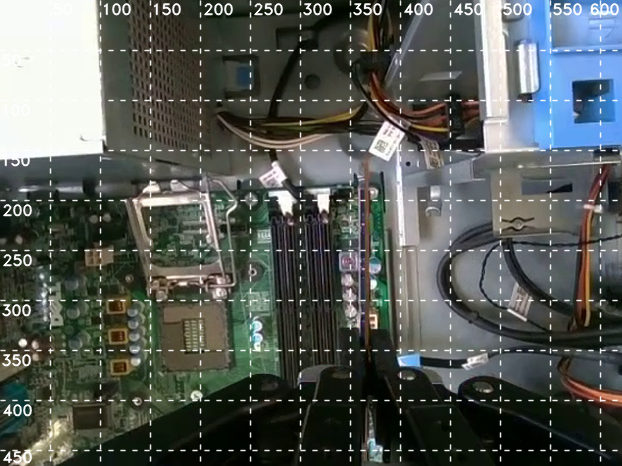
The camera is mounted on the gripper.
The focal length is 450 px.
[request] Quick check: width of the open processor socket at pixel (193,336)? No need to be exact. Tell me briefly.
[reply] 0.04 meters, roughly.
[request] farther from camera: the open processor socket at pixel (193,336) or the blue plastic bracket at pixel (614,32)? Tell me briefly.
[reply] That would be the open processor socket.
